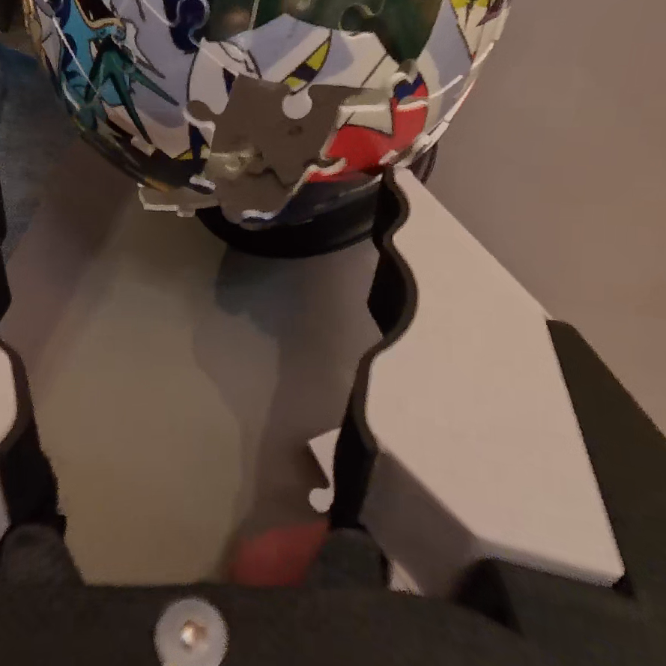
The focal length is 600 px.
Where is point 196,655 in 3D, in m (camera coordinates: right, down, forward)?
(-0.013, 0.028, 0.059)

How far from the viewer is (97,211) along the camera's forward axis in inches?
8.71

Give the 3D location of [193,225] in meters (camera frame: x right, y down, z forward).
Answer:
(-0.053, -0.040, 0.212)

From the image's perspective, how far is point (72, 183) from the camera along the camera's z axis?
22.9cm

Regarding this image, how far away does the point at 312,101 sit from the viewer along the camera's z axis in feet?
0.374

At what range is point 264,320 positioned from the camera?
0.640ft

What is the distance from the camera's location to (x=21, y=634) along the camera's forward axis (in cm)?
5.0

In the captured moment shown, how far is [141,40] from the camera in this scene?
0.346ft

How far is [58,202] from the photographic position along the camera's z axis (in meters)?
0.226

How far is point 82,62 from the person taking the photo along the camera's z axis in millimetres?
113

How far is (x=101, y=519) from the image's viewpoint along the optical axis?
0.179 meters

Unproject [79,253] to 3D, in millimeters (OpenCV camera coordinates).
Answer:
(-99, -30, 215)
